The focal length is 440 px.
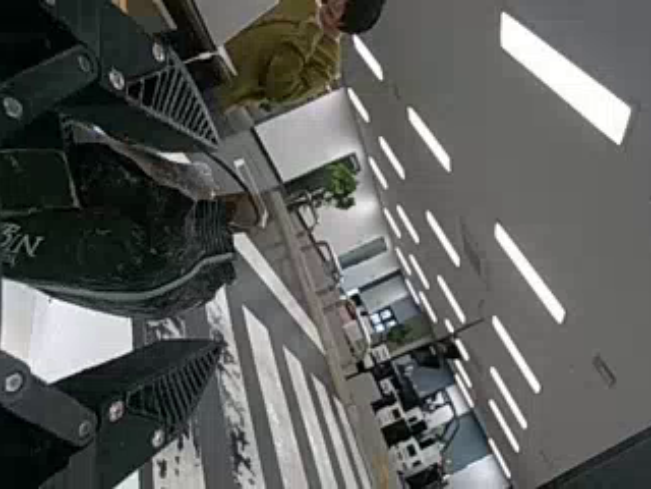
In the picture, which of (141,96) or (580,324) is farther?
(580,324)

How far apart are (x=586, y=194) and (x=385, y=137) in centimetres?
535.1

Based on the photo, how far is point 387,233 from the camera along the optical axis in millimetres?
8782

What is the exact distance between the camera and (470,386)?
857.2 cm

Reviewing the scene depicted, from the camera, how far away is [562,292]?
13.074 ft

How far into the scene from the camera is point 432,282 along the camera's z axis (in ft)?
26.858

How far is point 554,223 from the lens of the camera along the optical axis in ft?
11.841

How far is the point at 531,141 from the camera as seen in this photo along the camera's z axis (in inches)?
134.58

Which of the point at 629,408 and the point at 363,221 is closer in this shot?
the point at 629,408

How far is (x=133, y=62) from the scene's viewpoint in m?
0.152

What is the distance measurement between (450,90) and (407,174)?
10.231 feet

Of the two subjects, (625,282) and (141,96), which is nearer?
(141,96)

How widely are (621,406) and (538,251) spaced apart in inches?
62.18

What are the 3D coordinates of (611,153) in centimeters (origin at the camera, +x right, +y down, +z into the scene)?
(175.7, -55.9, 253.4)

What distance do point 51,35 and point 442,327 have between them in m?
8.603

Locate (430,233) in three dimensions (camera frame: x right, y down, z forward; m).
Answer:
(1.858, -0.199, 7.655)

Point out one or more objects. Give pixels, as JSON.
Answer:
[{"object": "black packet", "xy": [127, 259]}]

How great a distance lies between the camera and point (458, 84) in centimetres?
435.9
